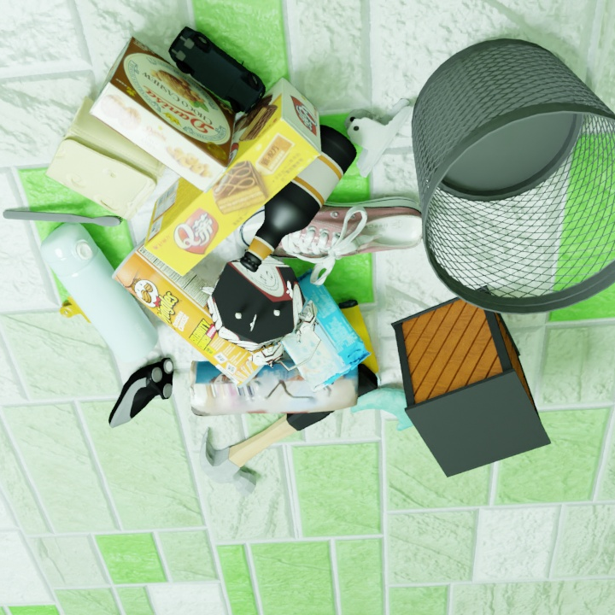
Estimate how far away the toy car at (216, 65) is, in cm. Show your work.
Edges: (175, 39), (258, 102)
True span parallel to the image plane ≈ 11.5 cm
Apparent span = √((258 − 175)² + (102 − 39)²) = 104 px
Focal length ≈ 780 px
Distance = focal length × true span / apparent span = 780 × 11.5 / 104 = 86.2 cm
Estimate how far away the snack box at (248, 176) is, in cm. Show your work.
Edges: (158, 258), (312, 104)
True span parallel to the image plane ≈ 25.0 cm
Apparent span = √((312 − 158)² + (258 − 104)²) = 218 px
Distance = focal length × true span / apparent span = 780 × 25.0 / 218 = 89.4 cm
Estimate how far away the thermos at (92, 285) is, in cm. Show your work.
Edges: (53, 229), (146, 358)
True span parallel to the image plane ≈ 20.9 cm
Apparent span = √((146 − 53)² + (358 − 229)²) = 159 px
Distance = focal length × true span / apparent span = 780 × 20.9 / 159 = 102.5 cm
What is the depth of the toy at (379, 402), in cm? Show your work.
Edges: (356, 402), (412, 424)
True span parallel to the image plane ≈ 9.1 cm
Apparent span = √((412 − 356)² + (424 − 402)²) = 60 px
Distance = focal length × true span / apparent span = 780 × 9.1 / 60 = 118.3 cm
